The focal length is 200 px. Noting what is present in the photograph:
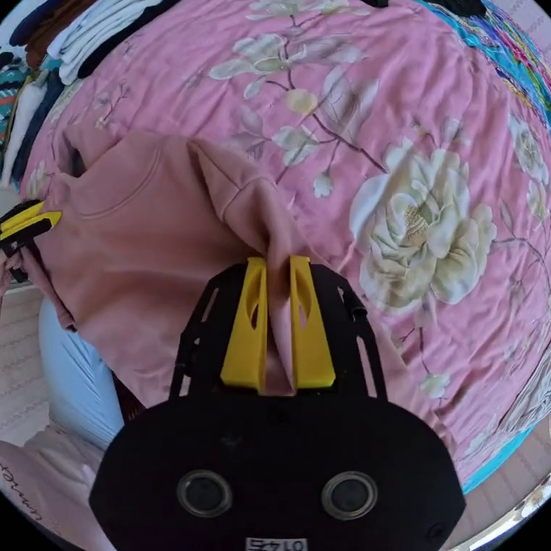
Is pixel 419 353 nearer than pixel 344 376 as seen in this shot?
No

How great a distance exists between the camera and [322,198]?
19.7cm

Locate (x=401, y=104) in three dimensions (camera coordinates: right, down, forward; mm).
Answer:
(147, -195, 152)

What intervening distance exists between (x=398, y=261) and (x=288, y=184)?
0.14 meters

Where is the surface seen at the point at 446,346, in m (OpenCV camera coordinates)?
(0.212, 0.094, 0.191)

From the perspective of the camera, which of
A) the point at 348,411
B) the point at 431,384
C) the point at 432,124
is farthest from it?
the point at 431,384

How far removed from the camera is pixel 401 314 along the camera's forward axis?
0.20 m

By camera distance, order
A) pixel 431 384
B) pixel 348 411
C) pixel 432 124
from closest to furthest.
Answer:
1. pixel 348 411
2. pixel 432 124
3. pixel 431 384

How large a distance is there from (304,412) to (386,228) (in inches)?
7.93

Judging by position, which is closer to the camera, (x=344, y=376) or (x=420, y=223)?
(x=344, y=376)

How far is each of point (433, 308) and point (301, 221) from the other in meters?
0.18

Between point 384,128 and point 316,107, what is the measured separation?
8.0 cm

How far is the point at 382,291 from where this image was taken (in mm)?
198

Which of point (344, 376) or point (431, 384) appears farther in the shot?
point (431, 384)

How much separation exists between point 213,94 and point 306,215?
0.19 meters

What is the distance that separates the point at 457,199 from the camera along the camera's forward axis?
16.7cm

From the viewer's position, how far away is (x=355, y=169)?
7.31 inches

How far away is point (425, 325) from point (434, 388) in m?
0.10

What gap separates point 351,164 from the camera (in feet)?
0.61

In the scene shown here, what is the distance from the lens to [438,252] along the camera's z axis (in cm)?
18.3

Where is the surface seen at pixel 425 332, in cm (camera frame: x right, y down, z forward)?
(17.5, 7.1, 19.4)

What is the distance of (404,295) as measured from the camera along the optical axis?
194mm

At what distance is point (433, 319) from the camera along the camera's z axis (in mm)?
191
